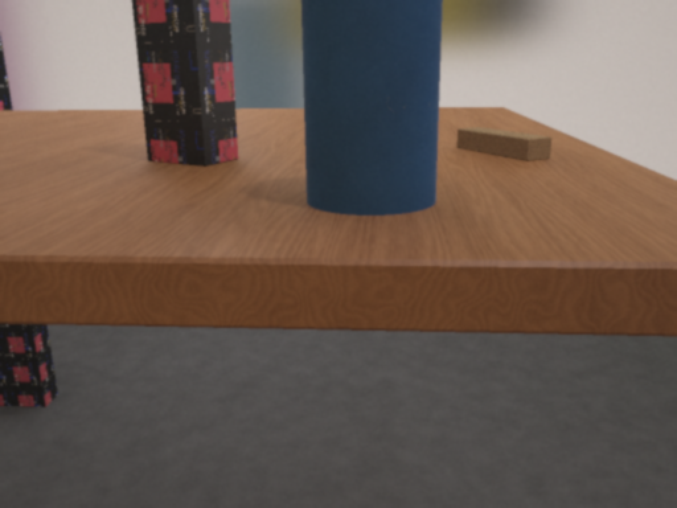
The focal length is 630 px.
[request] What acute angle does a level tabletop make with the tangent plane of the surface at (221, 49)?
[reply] About 90 degrees
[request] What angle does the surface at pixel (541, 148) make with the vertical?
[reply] About 0 degrees
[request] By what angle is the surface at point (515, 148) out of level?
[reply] About 90 degrees
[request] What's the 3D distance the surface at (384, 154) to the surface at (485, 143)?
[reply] About 22.7 cm
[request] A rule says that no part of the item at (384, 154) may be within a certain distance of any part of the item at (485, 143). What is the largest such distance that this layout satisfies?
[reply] About 12.8 cm
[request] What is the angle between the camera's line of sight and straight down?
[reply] About 73 degrees
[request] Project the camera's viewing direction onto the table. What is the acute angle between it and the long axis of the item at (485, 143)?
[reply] About 26 degrees
